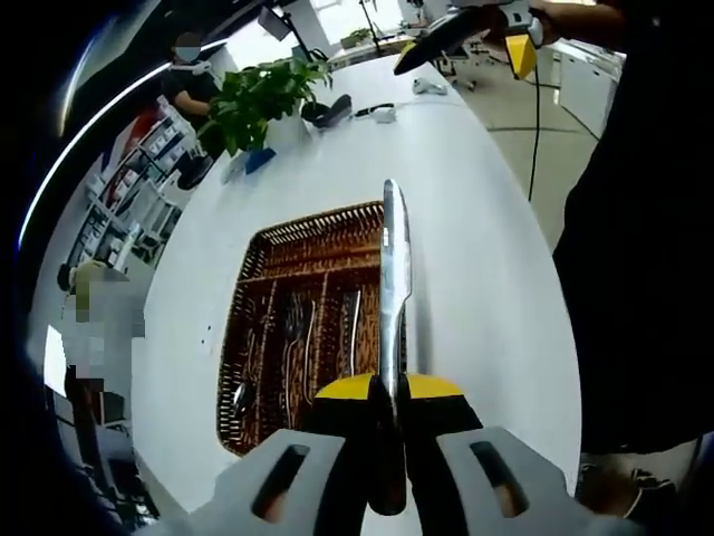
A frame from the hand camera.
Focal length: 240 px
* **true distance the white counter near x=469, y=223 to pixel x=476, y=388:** 22 cm.
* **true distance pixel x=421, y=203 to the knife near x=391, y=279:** 25 cm.
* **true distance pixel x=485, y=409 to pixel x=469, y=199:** 29 cm.
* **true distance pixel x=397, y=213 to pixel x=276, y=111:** 58 cm.
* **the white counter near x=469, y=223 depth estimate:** 31 cm.
